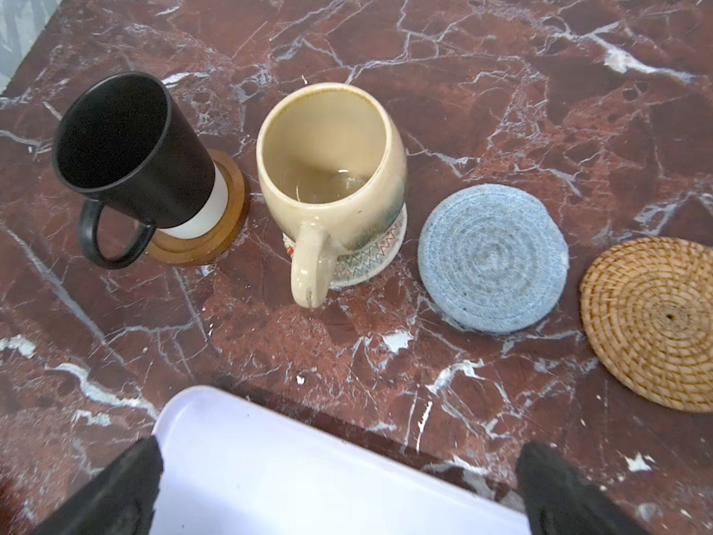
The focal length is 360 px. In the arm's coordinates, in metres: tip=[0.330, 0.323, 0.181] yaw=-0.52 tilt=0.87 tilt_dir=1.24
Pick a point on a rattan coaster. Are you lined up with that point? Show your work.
Rattan coaster: pixel (676, 324)
Where the gripper would land if lowered vertically: (383, 423)
Gap right in the image ≈ 0.193 m
Gap up in the image ≈ 0.056 m
Image right, in the arm's axes = (cos(yaw), sin(yaw)) = (cos(-0.52), sin(-0.52)) = (0.868, -0.497)
Image up, in the arm's axes = (-sin(yaw), cos(yaw)) = (0.497, 0.868)
Move = gap right * image right + gap up * image up = 0.193 * (0.868, -0.497) + 0.056 * (0.497, 0.868) = (0.195, -0.047) m
New position = tip + move = (0.330, 0.323) + (0.195, -0.047) = (0.525, 0.276) m
Distance to move = sqrt(0.195^2 + (-0.047)^2) = 0.201 m
Lined up (within 0.02 m)? 0.201 >= 0.02, so no
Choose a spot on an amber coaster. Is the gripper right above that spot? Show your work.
Amber coaster: pixel (217, 238)
Where the gripper would land if lowered vertically: (383, 423)
Gap right in the image ≈ -0.134 m
Gap up in the image ≈ 0.138 m
Image right, in the arm's axes = (cos(yaw), sin(yaw)) = (cos(-0.52), sin(-0.52)) = (0.868, -0.497)
Image up, in the arm's axes = (-sin(yaw), cos(yaw)) = (0.497, 0.868)
Move = gap right * image right + gap up * image up = -0.134 * (0.868, -0.497) + 0.138 * (0.497, 0.868) = (-0.048, 0.186) m
New position = tip + move = (0.330, 0.323) + (-0.048, 0.186) = (0.282, 0.509) m
Distance to move = sqrt((-0.048)^2 + 0.186^2) = 0.192 m
Lined up (within 0.02 m)? 0.192 >= 0.02, so no
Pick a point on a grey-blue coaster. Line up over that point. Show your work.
Grey-blue coaster: pixel (492, 257)
Where the gripper would land if lowered vertically: (383, 423)
Gap right in the image ≈ 0.087 m
Gap up in the image ≈ 0.106 m
Image right, in the arm's axes = (cos(yaw), sin(yaw)) = (cos(-0.52), sin(-0.52)) = (0.868, -0.497)
Image up, in the arm's axes = (-sin(yaw), cos(yaw)) = (0.497, 0.868)
Move = gap right * image right + gap up * image up = 0.087 * (0.868, -0.497) + 0.106 * (0.497, 0.868) = (0.128, 0.049) m
New position = tip + move = (0.330, 0.323) + (0.128, 0.049) = (0.458, 0.372) m
Distance to move = sqrt(0.128^2 + 0.049^2) = 0.137 m
Lined up to begin with (within 0.02 m)? 0.137 >= 0.02, so no
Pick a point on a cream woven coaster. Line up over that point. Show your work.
Cream woven coaster: pixel (375, 260)
Where the gripper would land if lowered vertically: (383, 423)
Gap right in the image ≈ 0.001 m
Gap up in the image ≈ 0.110 m
Image right, in the arm's axes = (cos(yaw), sin(yaw)) = (cos(-0.52), sin(-0.52)) = (0.868, -0.497)
Image up, in the arm's axes = (-sin(yaw), cos(yaw)) = (0.497, 0.868)
Move = gap right * image right + gap up * image up = 0.001 * (0.868, -0.497) + 0.110 * (0.497, 0.868) = (0.056, 0.095) m
New position = tip + move = (0.330, 0.323) + (0.056, 0.095) = (0.386, 0.418) m
Distance to move = sqrt(0.056^2 + 0.095^2) = 0.110 m
Lined up to begin with (within 0.02 m)? 0.110 >= 0.02, so no
